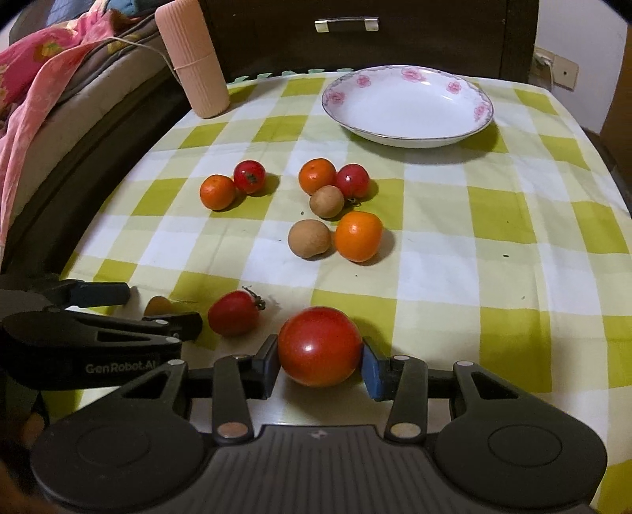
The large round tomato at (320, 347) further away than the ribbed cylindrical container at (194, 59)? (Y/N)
N

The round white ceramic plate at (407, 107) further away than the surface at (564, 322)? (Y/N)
Y

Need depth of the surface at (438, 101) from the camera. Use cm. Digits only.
27.8

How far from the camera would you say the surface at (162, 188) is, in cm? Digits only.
28.3

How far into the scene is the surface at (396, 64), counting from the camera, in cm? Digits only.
34.1

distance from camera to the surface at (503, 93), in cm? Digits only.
28.1

